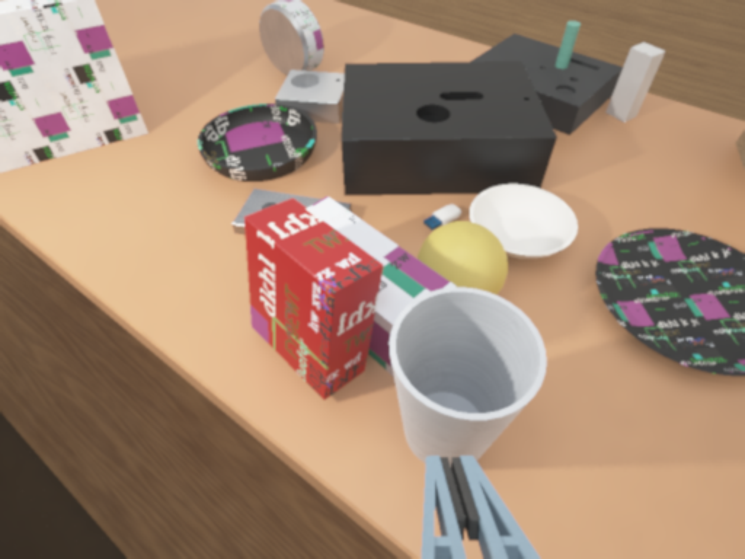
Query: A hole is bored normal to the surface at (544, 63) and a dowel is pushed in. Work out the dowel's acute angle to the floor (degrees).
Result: 90 deg
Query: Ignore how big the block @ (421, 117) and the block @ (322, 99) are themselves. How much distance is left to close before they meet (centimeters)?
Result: 0.6 centimetres
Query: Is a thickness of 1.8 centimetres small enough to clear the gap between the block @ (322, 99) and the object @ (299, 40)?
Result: no
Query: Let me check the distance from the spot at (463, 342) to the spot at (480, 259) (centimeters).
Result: 6.7 centimetres
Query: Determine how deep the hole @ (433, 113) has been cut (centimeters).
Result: 1.1 centimetres
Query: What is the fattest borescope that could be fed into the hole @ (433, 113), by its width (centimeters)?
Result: 3.2 centimetres
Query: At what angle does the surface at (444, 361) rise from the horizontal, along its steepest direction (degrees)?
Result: 83 deg
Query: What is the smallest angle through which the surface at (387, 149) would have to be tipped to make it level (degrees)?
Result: 90 deg
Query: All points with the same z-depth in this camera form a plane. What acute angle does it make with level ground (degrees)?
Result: 41 deg
